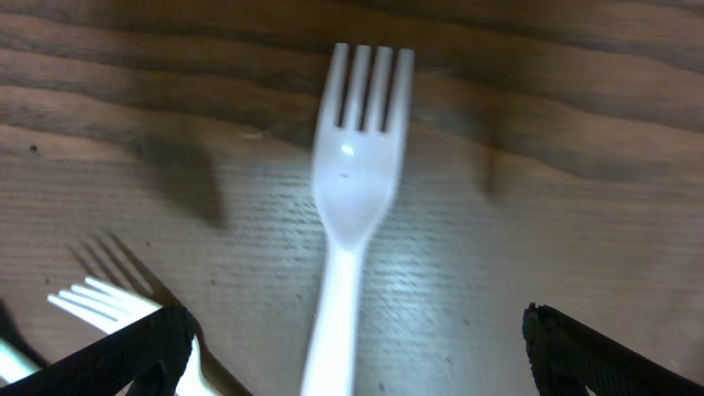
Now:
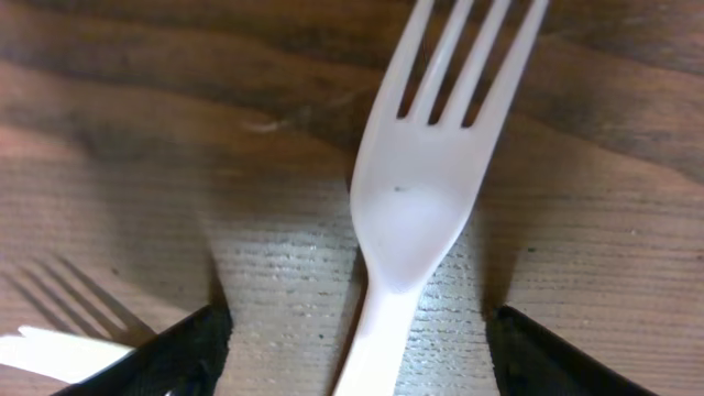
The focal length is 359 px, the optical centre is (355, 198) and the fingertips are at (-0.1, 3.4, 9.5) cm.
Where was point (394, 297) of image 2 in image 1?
[345, 254]
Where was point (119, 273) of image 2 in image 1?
[151, 245]
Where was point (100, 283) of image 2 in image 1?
[136, 253]
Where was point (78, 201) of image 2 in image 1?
[128, 191]
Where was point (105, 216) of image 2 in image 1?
[145, 201]
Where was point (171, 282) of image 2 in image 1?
[188, 251]
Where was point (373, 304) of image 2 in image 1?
[331, 261]
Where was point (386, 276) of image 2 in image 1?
[339, 238]
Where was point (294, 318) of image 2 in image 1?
[278, 281]
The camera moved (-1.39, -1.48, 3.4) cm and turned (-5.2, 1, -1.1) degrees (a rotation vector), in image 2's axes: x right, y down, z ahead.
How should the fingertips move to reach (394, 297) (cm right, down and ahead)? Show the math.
Same point in image 1: (345, 254)
Lens distortion: small
With the camera's turn undone = (345, 254) rotated by (5.2, -1, 1.1) degrees = (338, 221)
Parallax in y = 221 - 297 = -76 px
Pixels from centre = 221 - 198 = 23 px
Depth = (focal length × move down - pixels from centre × move ahead) / parallax = (359 × (-1.48) - 23 × 3.4) / (-76) = (-531.32 - 78.2) / (-76) = -609.52 / (-76) = 8.0 cm
Right of the camera = (x - centre x) × depth / focal length = (394 - 355) × 8.0 / 359 = 0.9 cm
Down from the camera = (y - centre y) × depth / focal length = (297 - 198) × 8.0 / 359 = 2.2 cm
Offset = (right, down, depth) - fingertips = (0.9, 2.2, 8.0) - (-0.1, 3.4, 9.5) = (1.0, -1.2, -1.5) cm
Between the fingers? maybe
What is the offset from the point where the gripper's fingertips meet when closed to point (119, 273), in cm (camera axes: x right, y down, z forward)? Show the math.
Same point in image 1: (151, 245)
Lens distortion: small
With the camera's turn undone = (151, 245) rotated by (5.2, -1, 1.1) degrees = (144, 208)
Parallax in y = 208 - 273 = -65 px
Pixels from centre = 208 - 198 = 10 px
Depth = (focal length × move down - pixels from centre × move ahead) / parallax = (359 × (-1.48) - 10 × 3.4) / (-65) = (-531.32 - 34) / (-65) = -565.32 / (-65) = 8.7 cm
Right of the camera = (x - centre x) × depth / focal length = (119 - 355) × 8.7 / 359 = -5.7 cm
Down from the camera = (y - centre y) × depth / focal length = (273 - 198) × 8.7 / 359 = 1.8 cm
Offset = (right, down, depth) - fingertips = (-5.7, 1.8, 8.7) - (-0.1, 3.4, 9.5) = (-5.6, -1.6, -0.8) cm
Between the fingers? no
